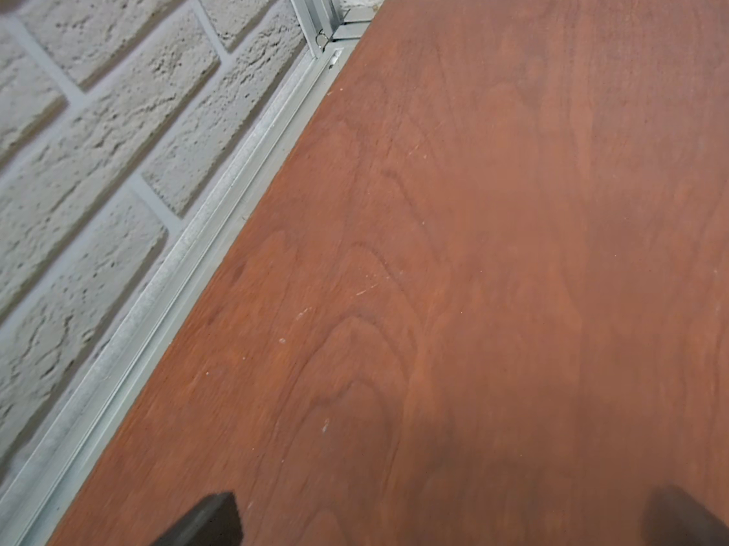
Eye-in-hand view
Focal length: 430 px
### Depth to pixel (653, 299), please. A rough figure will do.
6 inches.

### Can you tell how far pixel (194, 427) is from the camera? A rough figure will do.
8 inches.

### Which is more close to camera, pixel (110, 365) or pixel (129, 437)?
Pixel (129, 437).

